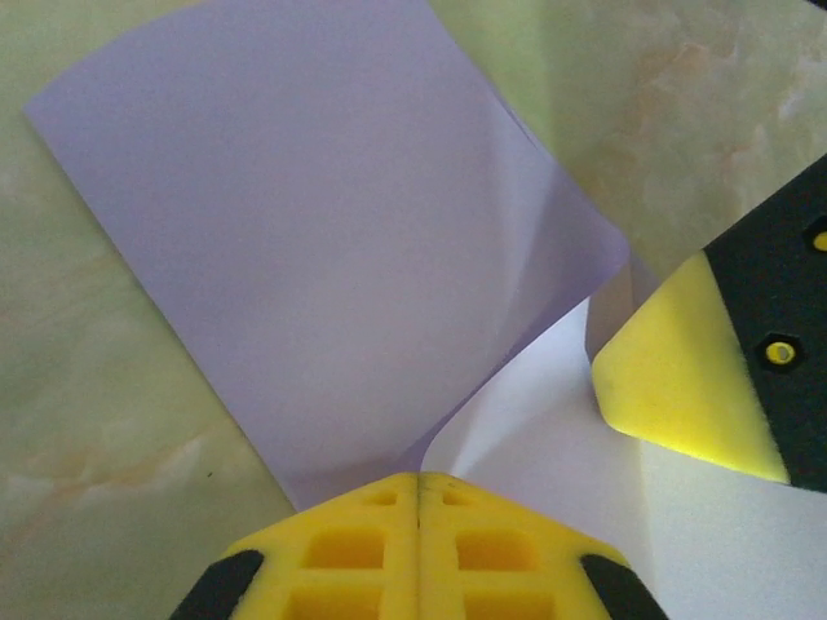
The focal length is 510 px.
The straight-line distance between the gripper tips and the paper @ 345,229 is 0.053 m.
